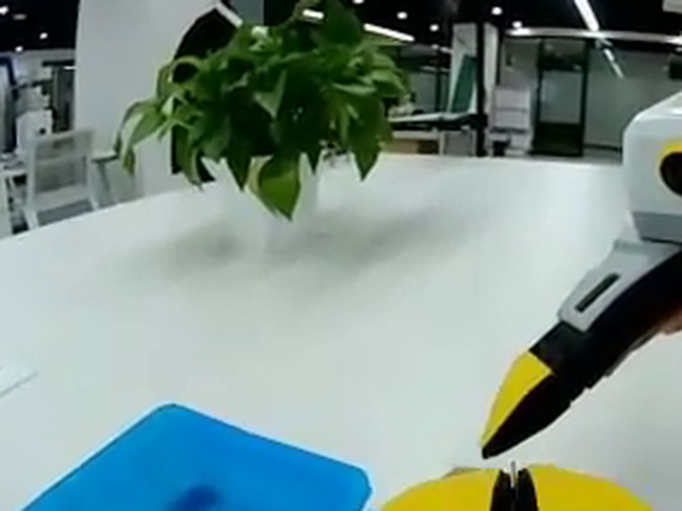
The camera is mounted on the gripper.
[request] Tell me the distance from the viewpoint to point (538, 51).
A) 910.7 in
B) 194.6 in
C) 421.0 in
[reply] B
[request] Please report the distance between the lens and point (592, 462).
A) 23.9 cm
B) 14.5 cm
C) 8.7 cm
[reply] A
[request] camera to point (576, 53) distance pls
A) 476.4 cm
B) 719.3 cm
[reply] A
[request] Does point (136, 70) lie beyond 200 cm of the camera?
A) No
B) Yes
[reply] B
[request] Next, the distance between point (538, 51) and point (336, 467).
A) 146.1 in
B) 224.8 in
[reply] B
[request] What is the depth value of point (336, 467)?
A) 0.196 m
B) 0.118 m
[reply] A
